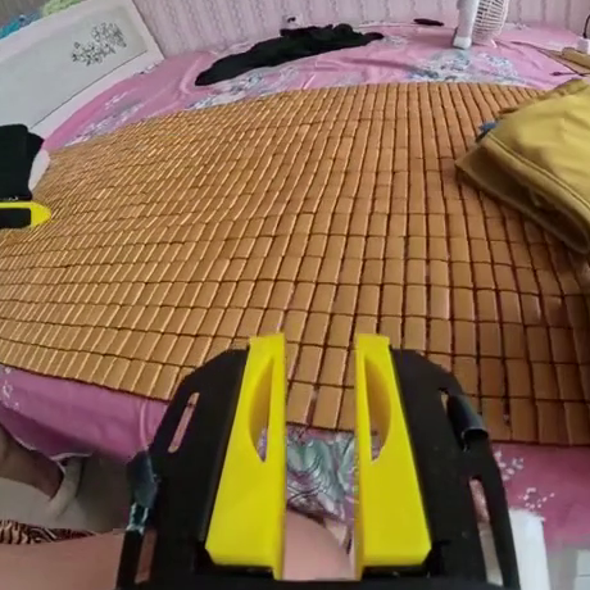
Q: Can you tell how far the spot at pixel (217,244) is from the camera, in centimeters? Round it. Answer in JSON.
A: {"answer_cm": 51}
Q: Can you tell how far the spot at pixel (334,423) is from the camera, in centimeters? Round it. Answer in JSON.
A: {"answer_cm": 30}
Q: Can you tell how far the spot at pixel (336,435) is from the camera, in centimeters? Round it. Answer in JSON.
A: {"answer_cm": 30}
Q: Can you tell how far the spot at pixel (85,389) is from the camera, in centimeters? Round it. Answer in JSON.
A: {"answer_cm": 39}
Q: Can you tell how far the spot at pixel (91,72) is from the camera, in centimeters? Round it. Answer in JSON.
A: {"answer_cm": 149}
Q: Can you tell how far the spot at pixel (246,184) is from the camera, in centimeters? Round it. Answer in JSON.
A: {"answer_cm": 62}
